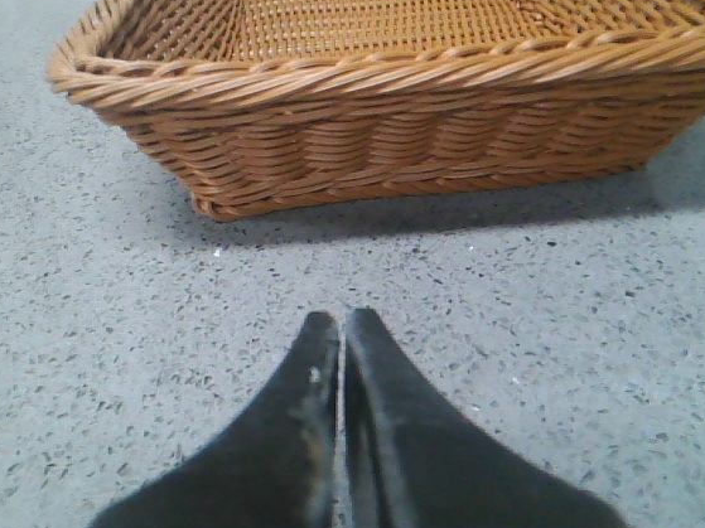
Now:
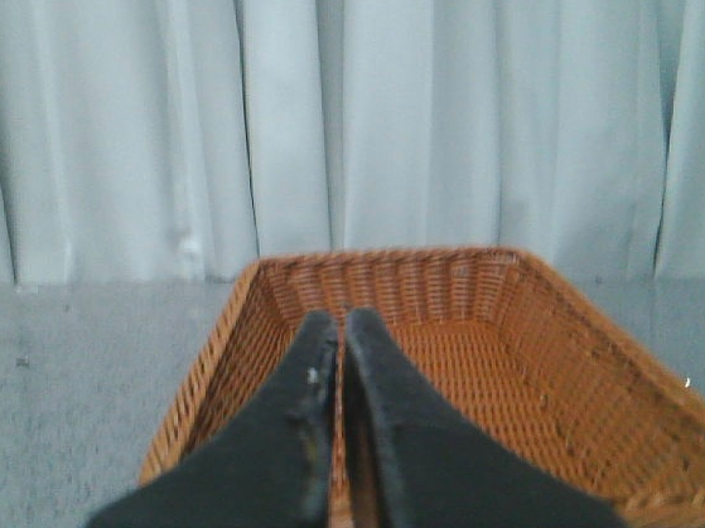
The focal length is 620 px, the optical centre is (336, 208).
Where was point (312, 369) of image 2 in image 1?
on the gripper
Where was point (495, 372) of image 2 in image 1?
[485, 3]
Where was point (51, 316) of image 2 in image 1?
out of view
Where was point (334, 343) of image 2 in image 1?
on the gripper
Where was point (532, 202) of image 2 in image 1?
out of view
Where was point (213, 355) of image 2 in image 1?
out of view
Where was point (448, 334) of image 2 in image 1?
out of view
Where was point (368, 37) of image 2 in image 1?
out of view
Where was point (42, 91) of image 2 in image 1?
out of view
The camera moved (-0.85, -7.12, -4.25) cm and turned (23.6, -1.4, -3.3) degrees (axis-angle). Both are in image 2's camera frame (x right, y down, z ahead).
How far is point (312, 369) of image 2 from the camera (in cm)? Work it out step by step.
Same point in image 1: it moves with the camera, so can't triangulate
Depth by eye ≈ 8.7 cm
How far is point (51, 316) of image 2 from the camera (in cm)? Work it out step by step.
Same point in image 1: out of view, so can't triangulate
Depth by eye ≈ 61.1 cm
